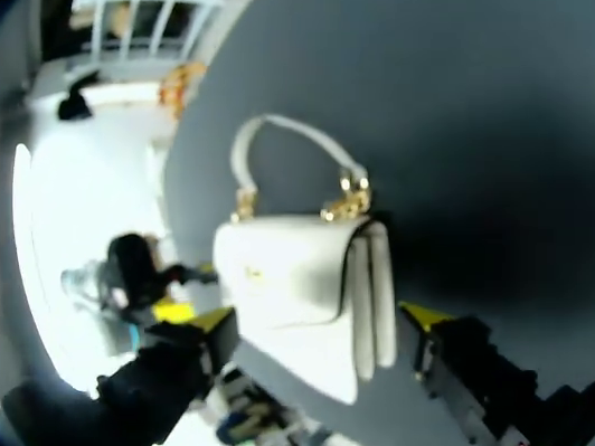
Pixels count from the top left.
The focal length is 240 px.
[request] What's the length of the vector from the surface at 388,352 to the bag at pixel 300,269?
[reply] 101 mm.
[request] What's farther from the viewpoint: the surface at 295,173 or the bag at pixel 300,269?
[reply] The surface at 295,173.
[request] Can you tell me which is farther away, the surface at 275,209 or the surface at 388,352?
[reply] The surface at 275,209.
[request] The surface at 218,173 — depth?
[reply] 365 mm.
[request] Say the depth of the surface at 198,79.
[reply] 2321 mm.
[request] From where the camera stands, is the surface at 359,199 or the surface at 223,395 closer?
[reply] The surface at 359,199.
[request] Distance between the surface at 198,79 and the surface at 223,395 please
[reply] 3834 mm.
